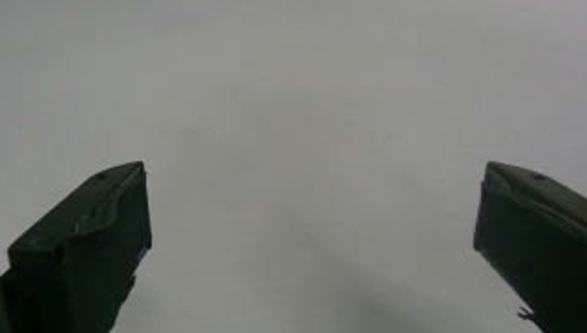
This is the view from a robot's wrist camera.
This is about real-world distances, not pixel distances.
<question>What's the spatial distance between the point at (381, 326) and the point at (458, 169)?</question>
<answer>approximately 7.1 centimeters</answer>
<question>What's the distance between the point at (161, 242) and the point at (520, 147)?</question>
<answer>approximately 14.8 centimeters</answer>
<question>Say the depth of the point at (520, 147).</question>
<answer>approximately 16.9 centimeters</answer>
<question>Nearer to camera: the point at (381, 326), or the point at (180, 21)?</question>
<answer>the point at (381, 326)</answer>
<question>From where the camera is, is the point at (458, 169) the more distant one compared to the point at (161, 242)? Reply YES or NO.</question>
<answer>YES</answer>
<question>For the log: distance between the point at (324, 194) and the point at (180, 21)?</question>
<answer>approximately 11.8 centimeters</answer>
